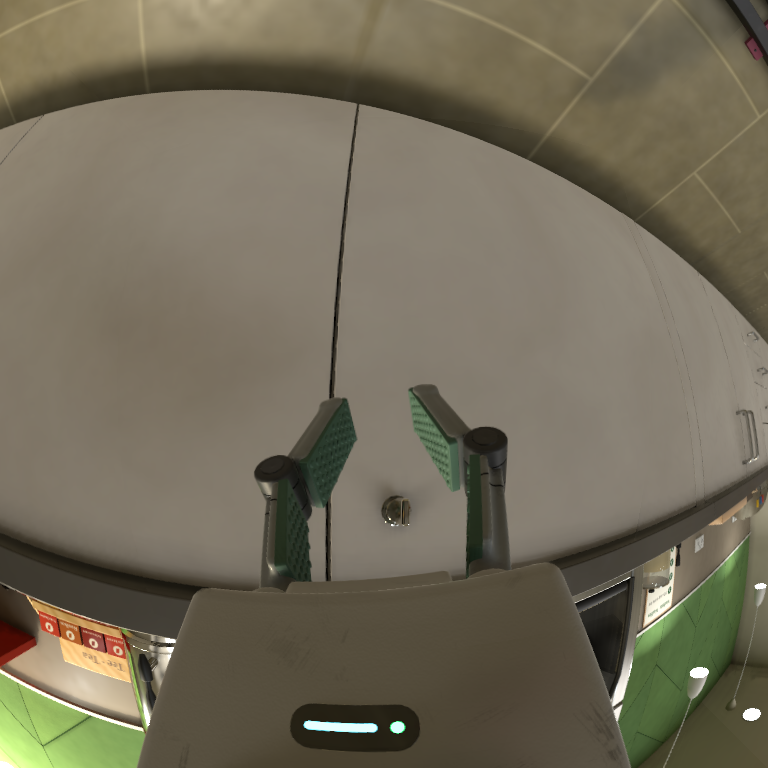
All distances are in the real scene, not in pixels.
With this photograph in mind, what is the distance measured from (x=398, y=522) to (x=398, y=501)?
0.018 metres

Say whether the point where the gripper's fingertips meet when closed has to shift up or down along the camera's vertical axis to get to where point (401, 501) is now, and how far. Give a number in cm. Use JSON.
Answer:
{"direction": "down", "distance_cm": 7.7}

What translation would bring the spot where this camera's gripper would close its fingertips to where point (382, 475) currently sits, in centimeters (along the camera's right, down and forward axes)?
(0.0, 6.2, 13.6)

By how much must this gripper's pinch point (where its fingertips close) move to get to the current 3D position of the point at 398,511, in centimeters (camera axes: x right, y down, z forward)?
(1.3, 8.7, 11.2)

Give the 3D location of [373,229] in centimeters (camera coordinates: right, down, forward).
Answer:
(-1.2, -18.2, 37.2)

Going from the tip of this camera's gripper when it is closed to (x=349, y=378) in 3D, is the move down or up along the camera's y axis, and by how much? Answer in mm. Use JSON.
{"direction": "up", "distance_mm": 24}

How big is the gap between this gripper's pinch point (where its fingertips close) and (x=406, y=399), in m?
0.166

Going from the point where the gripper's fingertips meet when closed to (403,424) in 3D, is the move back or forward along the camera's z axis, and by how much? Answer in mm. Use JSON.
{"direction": "forward", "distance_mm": 156}

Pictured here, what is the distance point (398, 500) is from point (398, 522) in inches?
0.74

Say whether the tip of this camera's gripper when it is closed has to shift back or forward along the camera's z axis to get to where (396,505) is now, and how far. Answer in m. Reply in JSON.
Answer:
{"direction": "forward", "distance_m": 0.118}

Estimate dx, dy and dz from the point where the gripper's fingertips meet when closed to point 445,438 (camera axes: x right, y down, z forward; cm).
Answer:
(2.3, 0.1, -3.9)

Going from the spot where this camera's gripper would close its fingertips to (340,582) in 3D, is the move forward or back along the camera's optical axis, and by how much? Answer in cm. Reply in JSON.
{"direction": "back", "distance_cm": 9.5}

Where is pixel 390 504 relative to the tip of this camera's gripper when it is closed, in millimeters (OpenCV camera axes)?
(7, 85, 123)

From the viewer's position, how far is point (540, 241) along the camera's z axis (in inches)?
18.39

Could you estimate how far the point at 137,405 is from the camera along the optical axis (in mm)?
246

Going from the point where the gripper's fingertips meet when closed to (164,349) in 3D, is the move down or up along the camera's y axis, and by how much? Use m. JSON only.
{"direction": "up", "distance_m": 0.050}

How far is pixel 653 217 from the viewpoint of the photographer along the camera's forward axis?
737 millimetres

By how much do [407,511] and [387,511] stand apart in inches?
0.87

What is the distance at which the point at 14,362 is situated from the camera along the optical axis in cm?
20.5

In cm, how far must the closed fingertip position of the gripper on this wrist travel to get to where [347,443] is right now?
1.9
